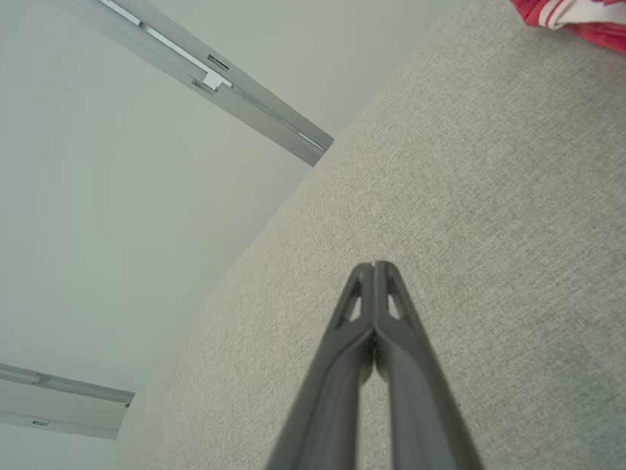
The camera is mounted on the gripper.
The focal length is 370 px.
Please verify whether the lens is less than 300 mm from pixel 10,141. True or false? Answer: false
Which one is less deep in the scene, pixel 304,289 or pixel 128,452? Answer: pixel 304,289
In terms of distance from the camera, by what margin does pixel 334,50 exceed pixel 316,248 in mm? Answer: 305 mm
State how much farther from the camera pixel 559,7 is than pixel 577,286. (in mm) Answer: 38 mm
